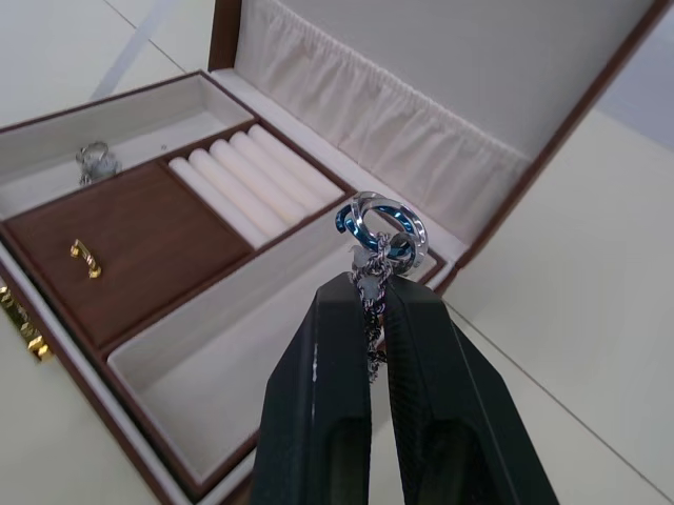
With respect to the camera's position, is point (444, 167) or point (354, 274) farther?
point (444, 167)

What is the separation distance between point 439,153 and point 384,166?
0.123 feet

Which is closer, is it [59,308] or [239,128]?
[59,308]

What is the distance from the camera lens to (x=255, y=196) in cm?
22.7

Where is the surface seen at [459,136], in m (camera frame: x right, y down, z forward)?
(0.066, -0.062, 0.220)

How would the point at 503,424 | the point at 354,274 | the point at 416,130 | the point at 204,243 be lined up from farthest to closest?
the point at 416,130
the point at 204,243
the point at 354,274
the point at 503,424

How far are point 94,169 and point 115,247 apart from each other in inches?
4.12

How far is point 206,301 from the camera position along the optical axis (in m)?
0.184

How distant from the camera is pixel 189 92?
292 mm

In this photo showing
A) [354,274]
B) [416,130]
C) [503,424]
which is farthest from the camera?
[416,130]

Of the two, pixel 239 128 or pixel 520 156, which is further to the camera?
pixel 239 128

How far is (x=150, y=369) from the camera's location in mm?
175

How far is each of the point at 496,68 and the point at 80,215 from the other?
0.688 feet

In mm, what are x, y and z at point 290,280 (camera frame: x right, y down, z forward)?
(-25, 16, 224)

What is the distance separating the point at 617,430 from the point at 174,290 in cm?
25.9

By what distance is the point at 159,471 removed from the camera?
0.438ft

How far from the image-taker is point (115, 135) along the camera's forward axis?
0.891ft

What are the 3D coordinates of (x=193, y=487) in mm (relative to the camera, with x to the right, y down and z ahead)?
(-47, 77, 133)

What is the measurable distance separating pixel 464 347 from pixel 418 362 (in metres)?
0.010

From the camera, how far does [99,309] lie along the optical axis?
164mm

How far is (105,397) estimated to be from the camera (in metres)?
0.144

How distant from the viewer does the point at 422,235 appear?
0.328 feet

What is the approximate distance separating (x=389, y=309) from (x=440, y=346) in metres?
0.018
